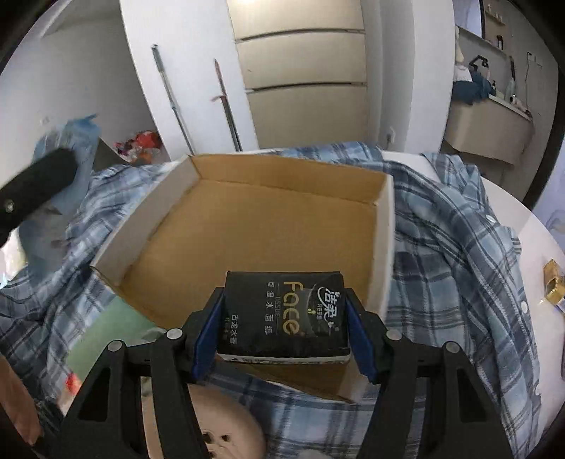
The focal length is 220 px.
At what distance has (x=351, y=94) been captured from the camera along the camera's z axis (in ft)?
2.442

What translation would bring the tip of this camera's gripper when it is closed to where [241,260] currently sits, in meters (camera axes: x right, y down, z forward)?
(-0.036, -0.015, 0.058)

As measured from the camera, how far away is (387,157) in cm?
28.0

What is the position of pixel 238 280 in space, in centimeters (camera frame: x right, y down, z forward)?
(-2.2, 2.3, 10.9)

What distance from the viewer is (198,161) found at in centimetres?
24.2

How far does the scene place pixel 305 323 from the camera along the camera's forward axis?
9.4 cm

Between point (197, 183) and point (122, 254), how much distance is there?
0.135 m

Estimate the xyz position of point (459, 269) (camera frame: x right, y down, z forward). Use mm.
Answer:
(146, 28, 132)

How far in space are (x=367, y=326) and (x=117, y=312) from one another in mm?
198

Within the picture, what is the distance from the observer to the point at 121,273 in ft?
0.570

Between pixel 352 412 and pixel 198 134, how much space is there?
5.831 ft

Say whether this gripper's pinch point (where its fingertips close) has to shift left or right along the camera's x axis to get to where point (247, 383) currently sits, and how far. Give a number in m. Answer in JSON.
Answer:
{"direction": "left", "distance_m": 0.024}

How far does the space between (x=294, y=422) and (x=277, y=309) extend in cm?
8.4

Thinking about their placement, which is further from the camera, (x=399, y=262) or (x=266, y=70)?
(x=266, y=70)

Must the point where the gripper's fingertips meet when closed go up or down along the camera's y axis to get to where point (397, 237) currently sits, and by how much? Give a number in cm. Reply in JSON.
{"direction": "up", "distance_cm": 3.5}

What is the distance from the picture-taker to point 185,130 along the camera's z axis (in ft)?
4.728

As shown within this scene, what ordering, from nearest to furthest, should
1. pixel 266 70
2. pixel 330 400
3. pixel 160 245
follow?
pixel 330 400, pixel 160 245, pixel 266 70

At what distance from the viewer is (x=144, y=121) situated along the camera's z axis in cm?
238.4

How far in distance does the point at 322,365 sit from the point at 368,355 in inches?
2.74

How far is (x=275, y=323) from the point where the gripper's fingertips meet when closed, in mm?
35

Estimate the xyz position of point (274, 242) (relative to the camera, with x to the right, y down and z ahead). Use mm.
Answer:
(-7, 6, 195)

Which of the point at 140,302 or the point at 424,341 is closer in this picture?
the point at 424,341

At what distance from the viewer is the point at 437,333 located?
0.120 m

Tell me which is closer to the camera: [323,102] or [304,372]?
[304,372]

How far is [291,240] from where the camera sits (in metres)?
0.194

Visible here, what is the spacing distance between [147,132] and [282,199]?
300.1 centimetres

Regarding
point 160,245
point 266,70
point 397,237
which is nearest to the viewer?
point 397,237
